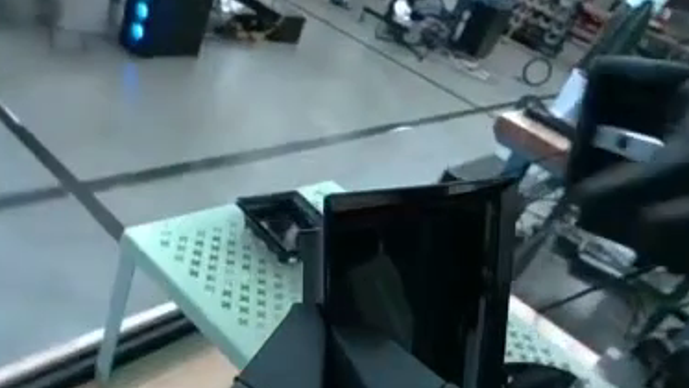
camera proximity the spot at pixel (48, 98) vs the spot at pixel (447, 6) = The spot at pixel (48, 98)
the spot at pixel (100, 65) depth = 3.26 metres
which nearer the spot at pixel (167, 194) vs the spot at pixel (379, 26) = The spot at pixel (167, 194)
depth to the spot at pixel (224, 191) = 2.60 metres
